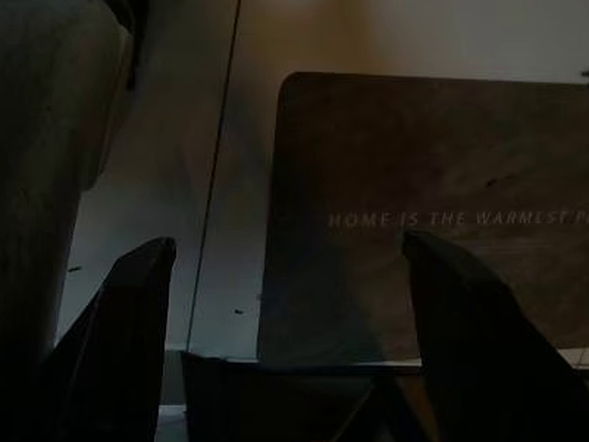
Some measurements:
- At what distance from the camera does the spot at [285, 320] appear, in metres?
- About 0.693 metres
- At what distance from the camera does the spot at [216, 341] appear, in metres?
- About 0.686 metres
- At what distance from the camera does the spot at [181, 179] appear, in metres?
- About 0.597 metres
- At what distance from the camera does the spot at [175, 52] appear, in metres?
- About 0.542 metres
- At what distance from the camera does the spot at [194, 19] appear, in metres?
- About 0.533 metres
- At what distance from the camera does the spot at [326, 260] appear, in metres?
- About 0.672 metres
